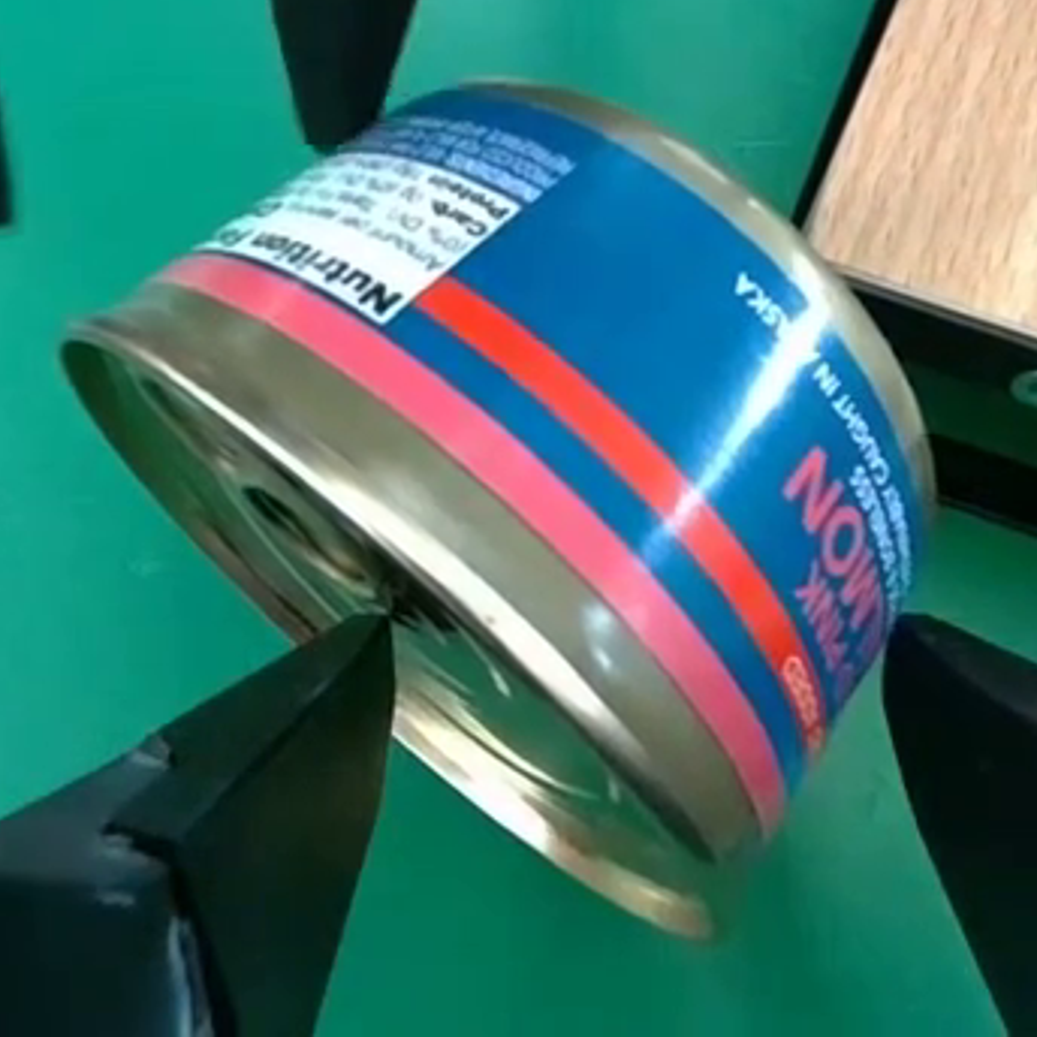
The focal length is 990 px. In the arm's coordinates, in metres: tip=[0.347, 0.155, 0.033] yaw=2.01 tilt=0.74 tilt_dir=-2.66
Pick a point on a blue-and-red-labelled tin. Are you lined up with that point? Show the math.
Blue-and-red-labelled tin: pixel (504, 402)
Spot straight below the gripper: (647, 664)
Error right in the image ~ -0.013 m
Error up in the image ~ 0.014 m
Image right, in the arm's axes = (cos(yaw), sin(yaw)) = (cos(2.01), sin(2.01)) = (-0.425, 0.905)
Image up, in the arm's axes = (-sin(yaw), cos(yaw)) = (-0.905, -0.425)
Move = error right * image right + error up * image up = -0.013 * (-0.425, 0.905) + 0.014 * (-0.905, -0.425) = (-0.007, -0.018) m
New position = tip + move = (0.347, 0.155) + (-0.007, -0.018) = (0.340, 0.137) m
Length of the move = sqrt((-0.007)**2 + (-0.018)**2) = 0.019 m
Lined up (within 0.02 m)? 0.019 < 0.02, so yes
